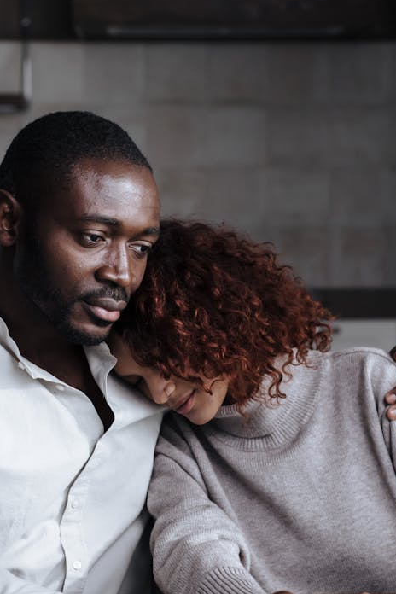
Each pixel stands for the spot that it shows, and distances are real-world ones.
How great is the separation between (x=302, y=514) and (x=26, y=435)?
401 millimetres

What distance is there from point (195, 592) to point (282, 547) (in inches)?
11.8

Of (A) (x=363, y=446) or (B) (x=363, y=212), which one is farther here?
(B) (x=363, y=212)

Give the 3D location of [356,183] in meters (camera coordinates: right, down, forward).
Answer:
(0.55, -0.39, 3.96)

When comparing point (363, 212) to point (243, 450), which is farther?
point (363, 212)

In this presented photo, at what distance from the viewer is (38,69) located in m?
3.83

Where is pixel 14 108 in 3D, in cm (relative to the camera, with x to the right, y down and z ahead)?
(-59, -61, 369)

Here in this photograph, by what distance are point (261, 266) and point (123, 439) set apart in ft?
0.94

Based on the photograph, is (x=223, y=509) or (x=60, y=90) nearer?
(x=223, y=509)

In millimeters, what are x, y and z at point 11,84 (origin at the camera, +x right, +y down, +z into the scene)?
(-619, -706, 3799)

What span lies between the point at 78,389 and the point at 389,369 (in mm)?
436

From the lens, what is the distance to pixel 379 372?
5.09 feet

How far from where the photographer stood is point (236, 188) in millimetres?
3929

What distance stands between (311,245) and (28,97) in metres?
1.09

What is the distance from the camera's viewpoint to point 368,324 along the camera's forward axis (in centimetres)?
335

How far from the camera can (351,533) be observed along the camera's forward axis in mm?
1492

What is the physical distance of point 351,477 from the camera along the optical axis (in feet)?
4.95

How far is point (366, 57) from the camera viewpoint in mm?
3921

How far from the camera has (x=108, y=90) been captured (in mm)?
3859

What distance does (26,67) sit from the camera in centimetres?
379

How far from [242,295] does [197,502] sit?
27 centimetres
